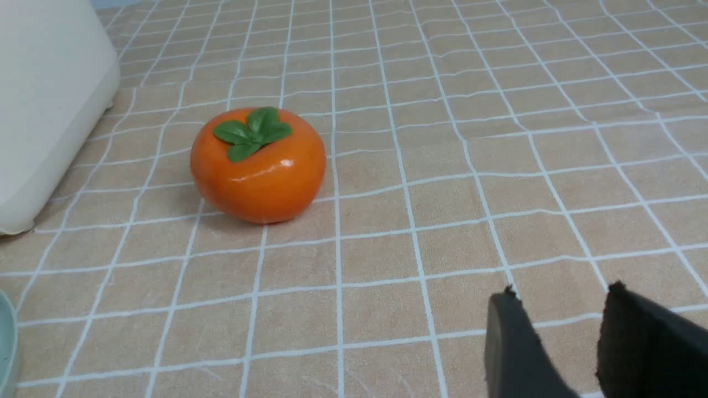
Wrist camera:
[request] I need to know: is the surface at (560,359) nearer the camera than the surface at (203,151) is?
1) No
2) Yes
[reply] 2
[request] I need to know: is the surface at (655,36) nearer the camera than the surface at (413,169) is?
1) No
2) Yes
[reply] 1
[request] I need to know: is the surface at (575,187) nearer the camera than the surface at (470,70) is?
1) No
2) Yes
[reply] 2
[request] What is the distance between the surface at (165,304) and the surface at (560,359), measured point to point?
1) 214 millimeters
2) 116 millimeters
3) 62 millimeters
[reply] 1
